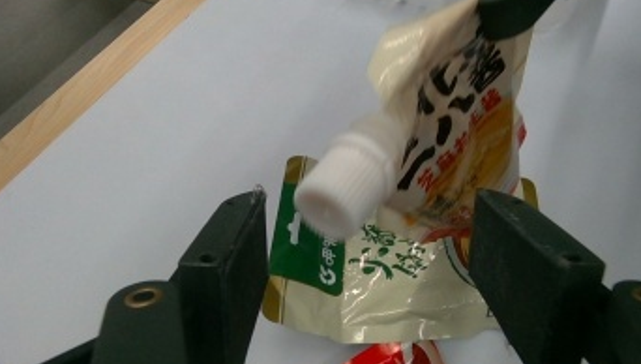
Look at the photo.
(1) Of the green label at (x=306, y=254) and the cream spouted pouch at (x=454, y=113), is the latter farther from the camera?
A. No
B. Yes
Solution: A
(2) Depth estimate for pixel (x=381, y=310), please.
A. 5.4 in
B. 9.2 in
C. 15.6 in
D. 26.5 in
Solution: B
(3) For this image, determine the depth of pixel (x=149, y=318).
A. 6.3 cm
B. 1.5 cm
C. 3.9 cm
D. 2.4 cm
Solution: A
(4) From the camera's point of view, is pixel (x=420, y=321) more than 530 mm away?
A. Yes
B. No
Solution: B
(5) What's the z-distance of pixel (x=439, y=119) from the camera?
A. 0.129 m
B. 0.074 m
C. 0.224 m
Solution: A
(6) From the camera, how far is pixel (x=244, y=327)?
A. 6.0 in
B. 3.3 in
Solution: B
